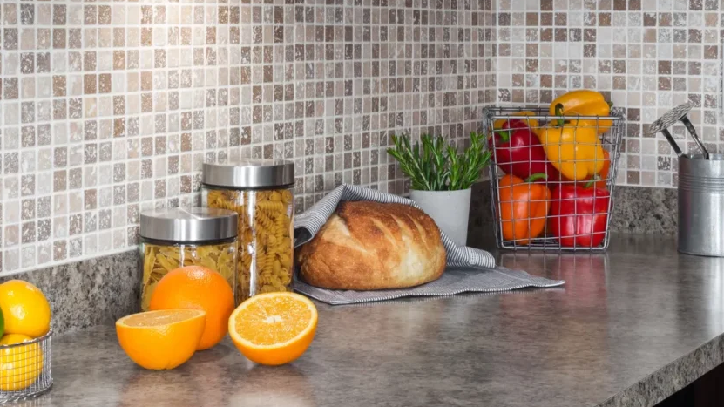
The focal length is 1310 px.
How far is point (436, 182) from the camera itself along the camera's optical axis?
2.30 m

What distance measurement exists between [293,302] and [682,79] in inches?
50.1

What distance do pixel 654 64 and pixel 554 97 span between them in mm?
217

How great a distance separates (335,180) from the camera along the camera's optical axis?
2.25 m

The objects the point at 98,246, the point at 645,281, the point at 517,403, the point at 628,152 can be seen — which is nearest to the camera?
the point at 517,403

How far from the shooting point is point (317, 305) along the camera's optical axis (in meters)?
1.91

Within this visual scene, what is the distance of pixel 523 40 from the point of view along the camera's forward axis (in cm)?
270

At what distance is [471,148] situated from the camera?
7.60ft

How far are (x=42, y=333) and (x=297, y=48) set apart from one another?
815 millimetres

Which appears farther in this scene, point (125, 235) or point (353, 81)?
point (353, 81)

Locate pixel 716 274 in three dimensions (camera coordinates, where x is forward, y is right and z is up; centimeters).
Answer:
(217, 59, -12)

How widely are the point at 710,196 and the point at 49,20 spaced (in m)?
1.23

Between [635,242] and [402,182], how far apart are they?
1.54 feet

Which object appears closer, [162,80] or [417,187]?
[162,80]

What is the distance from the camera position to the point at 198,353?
161 centimetres

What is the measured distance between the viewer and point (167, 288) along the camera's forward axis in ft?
5.23

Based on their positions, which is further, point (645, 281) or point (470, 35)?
point (470, 35)

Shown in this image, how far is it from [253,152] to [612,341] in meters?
0.67

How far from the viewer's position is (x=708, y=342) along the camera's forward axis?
1.66 meters

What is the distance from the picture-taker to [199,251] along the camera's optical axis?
5.66 ft

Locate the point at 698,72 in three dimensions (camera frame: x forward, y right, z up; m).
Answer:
(2.54, 0.66, 0.26)

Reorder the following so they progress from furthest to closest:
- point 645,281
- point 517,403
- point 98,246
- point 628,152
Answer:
point 628,152
point 645,281
point 98,246
point 517,403

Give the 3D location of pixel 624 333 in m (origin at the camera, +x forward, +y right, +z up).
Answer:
(1.72, 0.35, -0.17)
